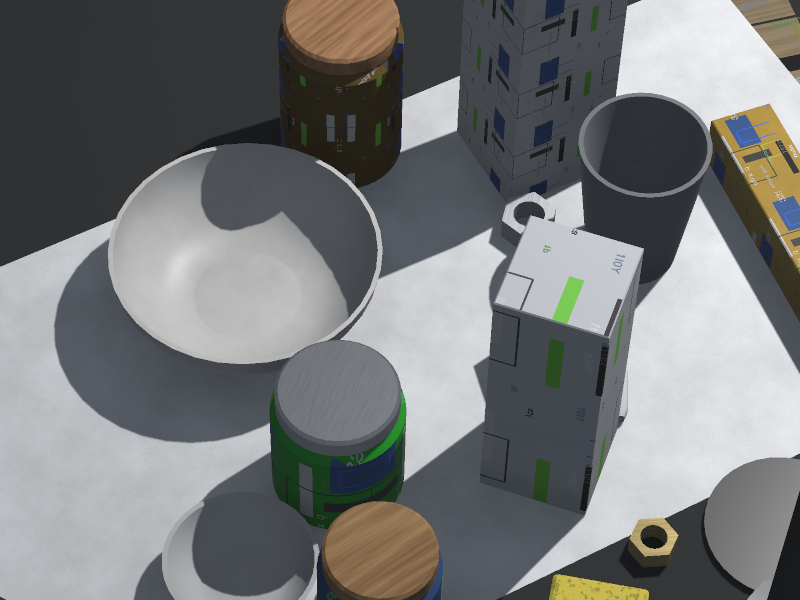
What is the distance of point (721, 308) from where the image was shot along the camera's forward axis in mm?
1756

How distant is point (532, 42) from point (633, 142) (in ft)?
0.383

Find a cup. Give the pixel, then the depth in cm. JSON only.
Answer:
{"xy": [643, 162], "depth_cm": 175.9}

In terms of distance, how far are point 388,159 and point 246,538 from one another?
29.2 cm

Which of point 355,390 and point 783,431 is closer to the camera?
point 355,390

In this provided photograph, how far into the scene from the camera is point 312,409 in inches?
62.61

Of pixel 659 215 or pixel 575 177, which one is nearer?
pixel 659 215

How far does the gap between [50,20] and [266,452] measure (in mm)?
383

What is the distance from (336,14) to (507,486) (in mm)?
315

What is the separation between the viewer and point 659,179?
5.787 ft

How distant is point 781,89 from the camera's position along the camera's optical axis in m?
1.862

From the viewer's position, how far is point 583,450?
5.274 feet

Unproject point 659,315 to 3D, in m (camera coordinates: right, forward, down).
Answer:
(0.165, 1.752, 0.010)

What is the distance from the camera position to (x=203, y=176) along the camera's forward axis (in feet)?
5.795

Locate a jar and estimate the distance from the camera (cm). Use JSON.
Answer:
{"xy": [337, 430], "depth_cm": 158.2}

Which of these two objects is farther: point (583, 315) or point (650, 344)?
point (650, 344)

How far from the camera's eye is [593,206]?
5.611 feet

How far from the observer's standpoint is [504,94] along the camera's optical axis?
172.7 centimetres

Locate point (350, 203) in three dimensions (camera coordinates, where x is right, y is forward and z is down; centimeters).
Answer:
(-3.1, 174.8, -6.1)
